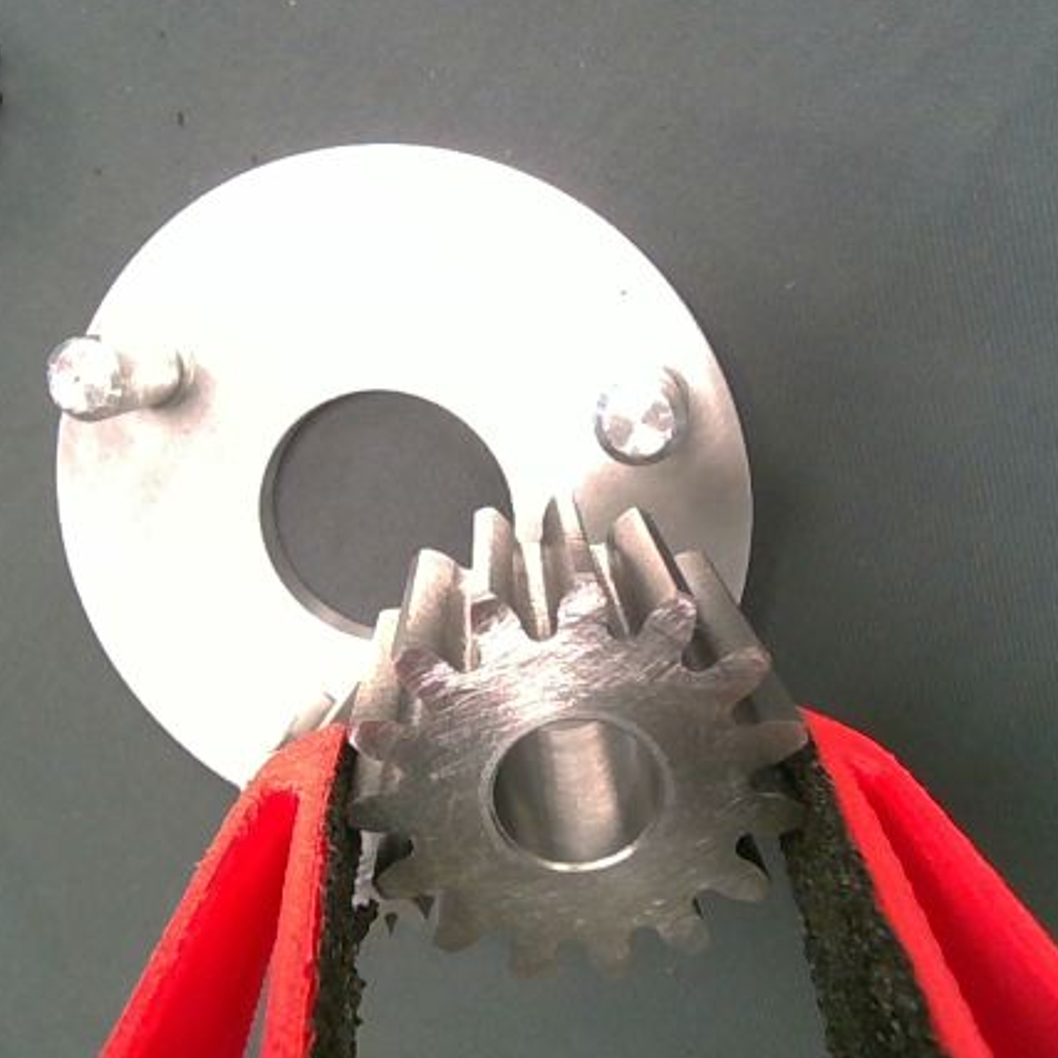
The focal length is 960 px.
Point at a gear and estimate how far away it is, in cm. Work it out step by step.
Position in the image: (568, 719)
Edge pixels: (354, 735), (800, 745)
Size in the image = sqrt((800 - 354)**2 + (745 - 735)**2) = 446 px
Real size ~ 3.9 cm
Depth = focal length * real size / size in the image = 960 * 3.9 / 446 = 8.4 cm
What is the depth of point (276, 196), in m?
0.174
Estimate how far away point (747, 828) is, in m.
0.085
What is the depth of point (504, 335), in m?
0.173
